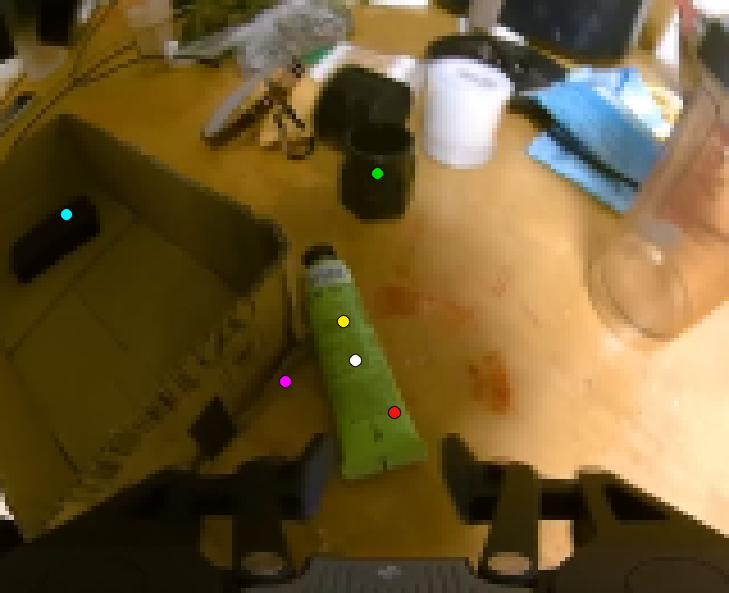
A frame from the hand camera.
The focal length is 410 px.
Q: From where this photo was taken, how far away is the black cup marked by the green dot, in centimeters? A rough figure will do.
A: 21
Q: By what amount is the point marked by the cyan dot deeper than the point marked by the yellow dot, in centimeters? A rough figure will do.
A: 4
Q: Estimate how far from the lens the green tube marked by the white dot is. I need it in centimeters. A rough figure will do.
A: 17
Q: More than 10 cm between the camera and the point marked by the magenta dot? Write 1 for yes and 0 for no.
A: 1
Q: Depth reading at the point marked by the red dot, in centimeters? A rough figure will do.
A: 16
